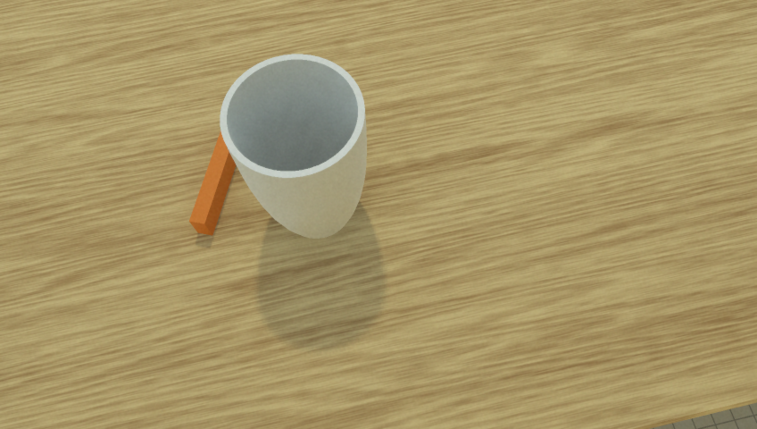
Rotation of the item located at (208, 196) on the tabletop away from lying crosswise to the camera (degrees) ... 79
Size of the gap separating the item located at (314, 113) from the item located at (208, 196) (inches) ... 1.3
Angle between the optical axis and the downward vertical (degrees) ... 24
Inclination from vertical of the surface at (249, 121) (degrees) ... 2
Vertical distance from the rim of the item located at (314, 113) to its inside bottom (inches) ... 3.9
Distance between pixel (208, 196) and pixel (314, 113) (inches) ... 3.4
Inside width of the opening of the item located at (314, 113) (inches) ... 2.5
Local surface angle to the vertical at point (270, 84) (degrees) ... 1
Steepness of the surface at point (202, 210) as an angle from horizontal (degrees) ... 0
